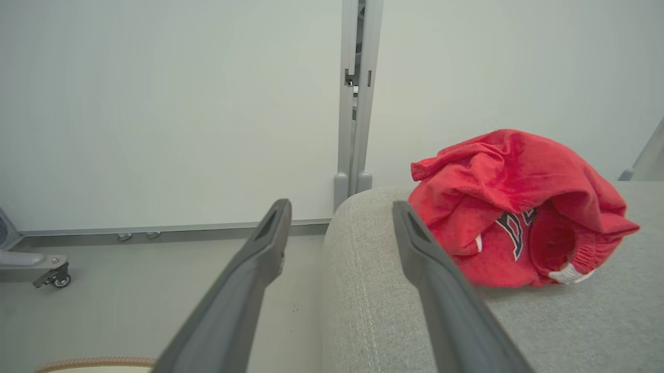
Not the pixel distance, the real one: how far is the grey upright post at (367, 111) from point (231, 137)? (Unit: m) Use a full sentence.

The vector from the grey upright post at (367, 111) to point (231, 137) has a length of 0.34 m.

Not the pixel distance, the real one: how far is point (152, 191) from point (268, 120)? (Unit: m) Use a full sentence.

The vector from point (152, 191) to point (268, 120) has a length of 0.37 m.

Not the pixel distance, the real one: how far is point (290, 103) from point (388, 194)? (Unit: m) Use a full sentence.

The vector from point (290, 103) to point (388, 194) has a length of 0.33 m.

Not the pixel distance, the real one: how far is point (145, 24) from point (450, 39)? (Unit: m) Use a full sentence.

The vector from point (145, 24) to point (450, 39) has a length of 0.63 m.

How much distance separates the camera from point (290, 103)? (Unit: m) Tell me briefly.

The depth of point (290, 103) is 0.59 m.

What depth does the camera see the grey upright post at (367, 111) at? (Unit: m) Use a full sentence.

The grey upright post at (367, 111) lies at roughly 0.62 m from the camera.

